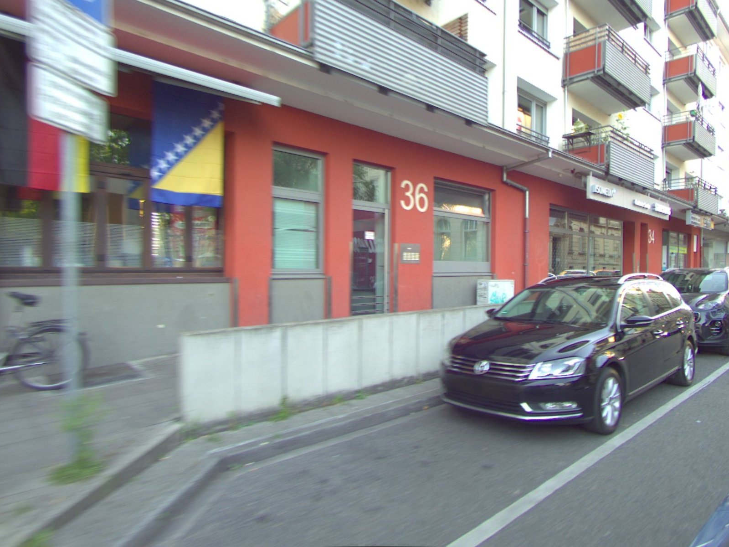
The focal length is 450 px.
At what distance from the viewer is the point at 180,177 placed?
6060 millimetres

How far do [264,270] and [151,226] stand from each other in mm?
1671

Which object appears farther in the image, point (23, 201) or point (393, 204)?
point (23, 201)

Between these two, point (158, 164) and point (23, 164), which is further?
point (158, 164)

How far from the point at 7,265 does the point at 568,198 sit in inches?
532

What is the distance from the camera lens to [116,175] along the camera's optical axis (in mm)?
6011

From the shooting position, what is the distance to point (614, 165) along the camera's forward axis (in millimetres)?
12430

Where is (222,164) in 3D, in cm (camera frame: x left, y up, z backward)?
(222, 165, -713)

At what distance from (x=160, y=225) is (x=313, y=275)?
8.14ft

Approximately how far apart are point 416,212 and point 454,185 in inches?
71.5

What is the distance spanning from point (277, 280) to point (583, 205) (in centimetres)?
1131

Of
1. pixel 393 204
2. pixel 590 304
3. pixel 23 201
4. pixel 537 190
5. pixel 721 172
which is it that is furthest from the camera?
pixel 721 172

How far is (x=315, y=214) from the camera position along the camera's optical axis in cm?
794

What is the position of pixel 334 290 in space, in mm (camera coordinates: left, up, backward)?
(518, -279, -7945)

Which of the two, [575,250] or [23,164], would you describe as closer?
[23,164]

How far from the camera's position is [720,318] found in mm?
7932

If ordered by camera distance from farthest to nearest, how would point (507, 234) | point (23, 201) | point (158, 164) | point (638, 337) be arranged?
point (507, 234) → point (23, 201) → point (158, 164) → point (638, 337)

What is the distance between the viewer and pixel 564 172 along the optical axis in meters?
12.4

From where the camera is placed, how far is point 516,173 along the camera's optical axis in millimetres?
11769

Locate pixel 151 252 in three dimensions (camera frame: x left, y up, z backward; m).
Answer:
(2.92, 0.28, -6.32)

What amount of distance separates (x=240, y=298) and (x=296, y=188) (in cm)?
202

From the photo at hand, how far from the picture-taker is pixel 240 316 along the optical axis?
678cm

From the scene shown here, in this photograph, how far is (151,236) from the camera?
6.31 m
